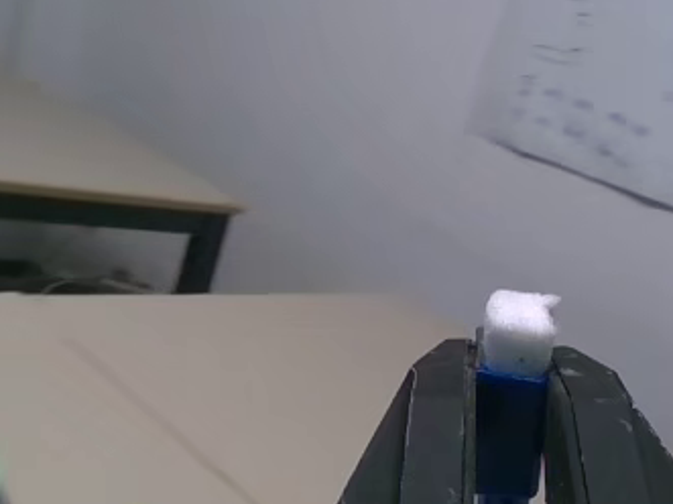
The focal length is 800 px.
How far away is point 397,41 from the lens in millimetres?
1826

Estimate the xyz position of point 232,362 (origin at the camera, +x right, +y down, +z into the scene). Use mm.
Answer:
(-103, 114, 829)

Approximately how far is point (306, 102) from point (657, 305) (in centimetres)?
101.7

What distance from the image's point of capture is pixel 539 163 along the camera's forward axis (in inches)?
61.67

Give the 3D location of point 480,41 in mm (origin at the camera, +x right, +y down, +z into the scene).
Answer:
(306, -438, 1669)

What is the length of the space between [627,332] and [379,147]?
28.41 inches

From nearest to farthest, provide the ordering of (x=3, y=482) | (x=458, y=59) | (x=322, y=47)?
(x=3, y=482) < (x=458, y=59) < (x=322, y=47)

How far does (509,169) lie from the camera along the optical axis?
161.7cm

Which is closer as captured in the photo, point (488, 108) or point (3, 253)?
point (488, 108)

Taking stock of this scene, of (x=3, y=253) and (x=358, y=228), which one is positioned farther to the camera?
(x=3, y=253)

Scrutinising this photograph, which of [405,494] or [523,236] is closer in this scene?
[405,494]

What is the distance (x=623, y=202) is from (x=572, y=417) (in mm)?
1445

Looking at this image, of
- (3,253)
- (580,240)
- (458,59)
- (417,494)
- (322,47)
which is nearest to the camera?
(417,494)

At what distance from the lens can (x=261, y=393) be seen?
777 mm

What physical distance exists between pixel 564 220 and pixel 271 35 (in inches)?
38.38

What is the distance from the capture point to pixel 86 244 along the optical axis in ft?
8.562

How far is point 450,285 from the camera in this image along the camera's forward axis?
170.8cm

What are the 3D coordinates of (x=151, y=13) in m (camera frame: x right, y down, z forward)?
(-0.537, -0.706, 2.481)

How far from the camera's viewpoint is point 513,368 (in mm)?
112

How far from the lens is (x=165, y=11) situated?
243.3cm

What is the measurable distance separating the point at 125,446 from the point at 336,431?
208 mm

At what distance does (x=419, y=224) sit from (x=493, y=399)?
1667 mm

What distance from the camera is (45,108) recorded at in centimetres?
186.4
